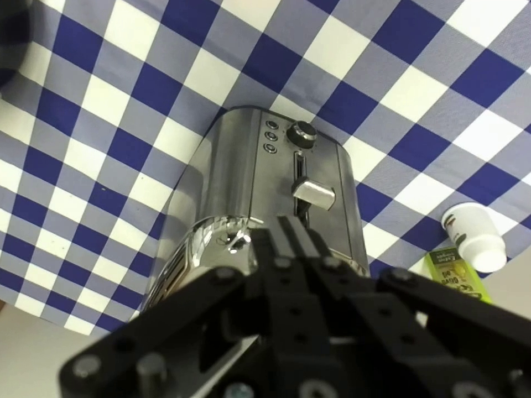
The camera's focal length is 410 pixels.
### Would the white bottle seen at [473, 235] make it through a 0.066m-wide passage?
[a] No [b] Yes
b

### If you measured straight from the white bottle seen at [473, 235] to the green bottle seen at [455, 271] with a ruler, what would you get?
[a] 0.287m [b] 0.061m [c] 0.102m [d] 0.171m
b

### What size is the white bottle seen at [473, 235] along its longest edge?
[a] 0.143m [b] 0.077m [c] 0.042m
b

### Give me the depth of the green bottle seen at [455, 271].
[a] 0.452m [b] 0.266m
a

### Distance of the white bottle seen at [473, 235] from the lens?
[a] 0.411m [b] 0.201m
a

